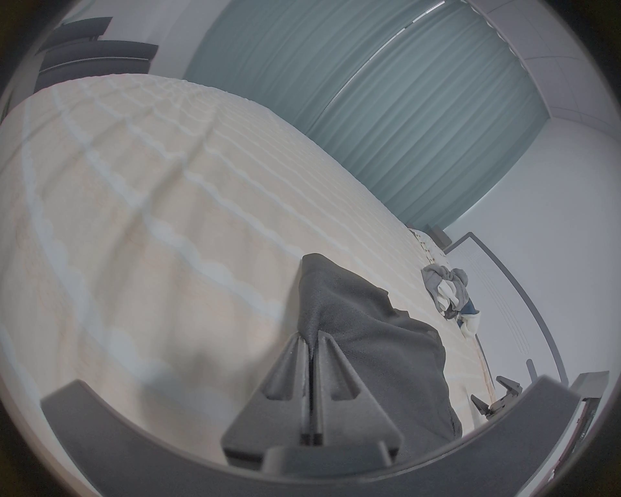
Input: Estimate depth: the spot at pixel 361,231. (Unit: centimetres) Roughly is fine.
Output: 39 cm
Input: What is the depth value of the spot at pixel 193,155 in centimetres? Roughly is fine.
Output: 17 cm
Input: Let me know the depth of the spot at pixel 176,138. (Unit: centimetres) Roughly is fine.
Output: 17 cm
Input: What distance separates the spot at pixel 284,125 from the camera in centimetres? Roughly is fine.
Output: 82 cm
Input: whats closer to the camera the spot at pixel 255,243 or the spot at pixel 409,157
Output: the spot at pixel 255,243
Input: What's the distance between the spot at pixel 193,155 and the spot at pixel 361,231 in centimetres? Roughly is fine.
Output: 36 cm
